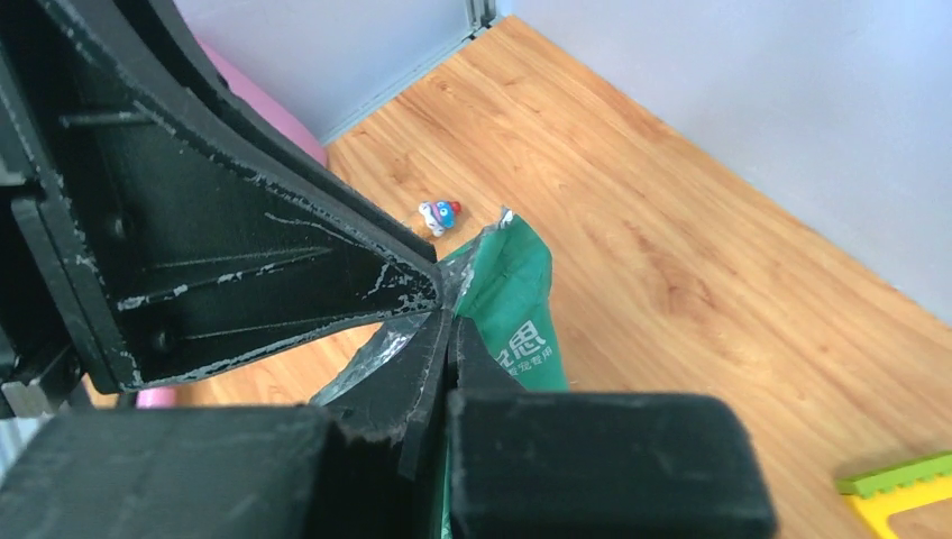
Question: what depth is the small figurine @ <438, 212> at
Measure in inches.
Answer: 20.6

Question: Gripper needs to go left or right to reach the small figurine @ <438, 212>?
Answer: left

